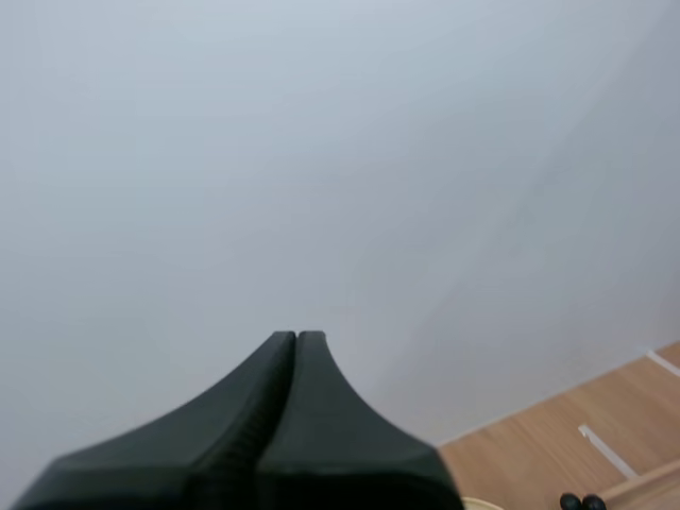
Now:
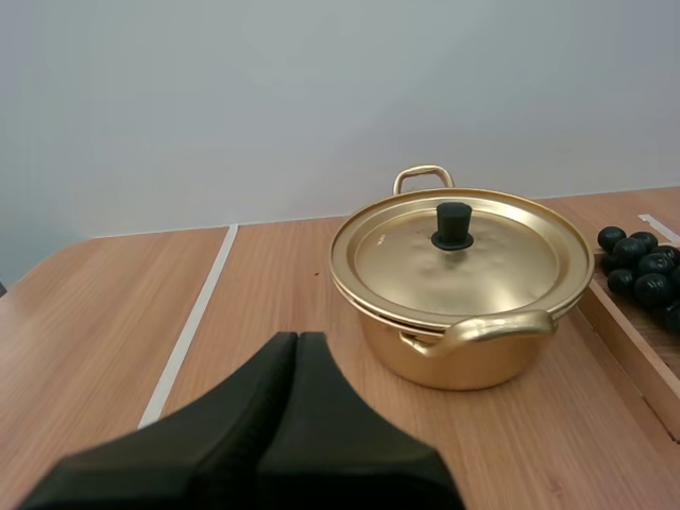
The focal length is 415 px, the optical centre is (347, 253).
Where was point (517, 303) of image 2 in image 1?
out of view
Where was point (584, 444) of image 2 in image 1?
out of view
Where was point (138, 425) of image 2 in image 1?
out of view
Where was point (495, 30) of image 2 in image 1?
[427, 335]
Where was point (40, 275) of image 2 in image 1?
out of view
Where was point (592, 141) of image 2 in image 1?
[523, 372]
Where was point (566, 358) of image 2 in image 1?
out of view
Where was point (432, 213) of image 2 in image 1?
out of view
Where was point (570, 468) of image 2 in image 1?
out of view
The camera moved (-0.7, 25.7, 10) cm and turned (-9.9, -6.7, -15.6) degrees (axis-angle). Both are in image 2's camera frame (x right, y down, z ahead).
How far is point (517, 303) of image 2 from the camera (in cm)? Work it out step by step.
In image 1: out of view, so can't triangulate
Depth by eye ≈ 23.2 cm
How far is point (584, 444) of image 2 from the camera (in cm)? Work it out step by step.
In image 1: out of view, so can't triangulate
Depth by eye ≈ 22.9 cm
